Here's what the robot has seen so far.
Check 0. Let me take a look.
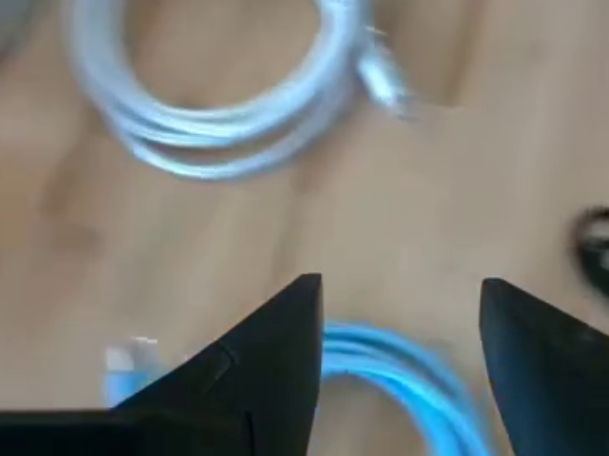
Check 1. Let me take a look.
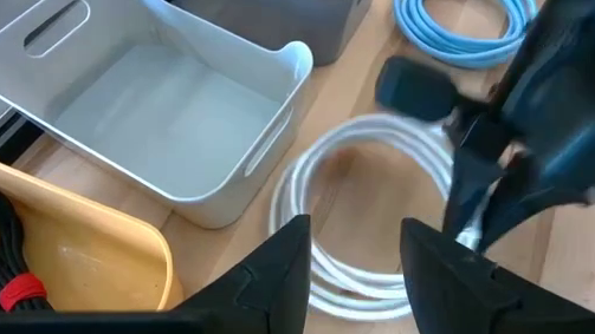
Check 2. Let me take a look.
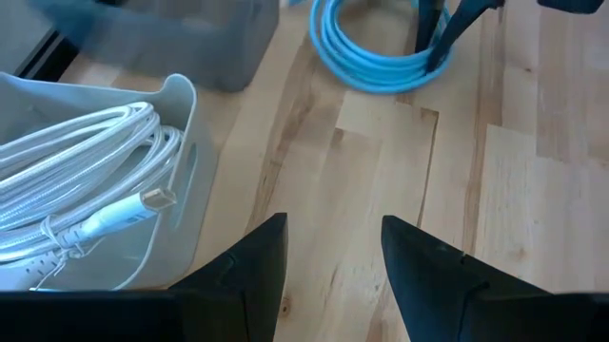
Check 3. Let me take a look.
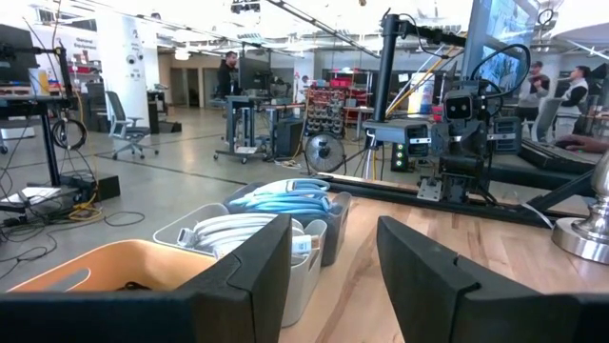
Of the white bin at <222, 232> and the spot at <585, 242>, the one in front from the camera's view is the white bin at <222, 232>.
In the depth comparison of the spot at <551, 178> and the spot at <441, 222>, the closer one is the spot at <441, 222>.
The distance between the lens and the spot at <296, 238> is 351 millimeters.
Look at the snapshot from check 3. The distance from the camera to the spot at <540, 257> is 488 millimeters.
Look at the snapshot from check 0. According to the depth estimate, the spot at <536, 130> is 263 millimeters from the camera.
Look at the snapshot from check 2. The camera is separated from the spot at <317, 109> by 288 millimeters.
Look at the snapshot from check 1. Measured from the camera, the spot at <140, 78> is 354 millimeters away.
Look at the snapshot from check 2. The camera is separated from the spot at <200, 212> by 241 millimeters.
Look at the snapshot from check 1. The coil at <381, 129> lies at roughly 308 millimeters from the camera.
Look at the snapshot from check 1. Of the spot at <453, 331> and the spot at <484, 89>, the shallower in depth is the spot at <453, 331>.
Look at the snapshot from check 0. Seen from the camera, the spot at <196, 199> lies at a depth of 265 millimeters.
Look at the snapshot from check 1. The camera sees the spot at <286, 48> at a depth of 271 millimeters.
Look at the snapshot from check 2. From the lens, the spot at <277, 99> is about 294 millimeters away.
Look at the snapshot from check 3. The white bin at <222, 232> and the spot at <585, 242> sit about 571 millimeters from each other.
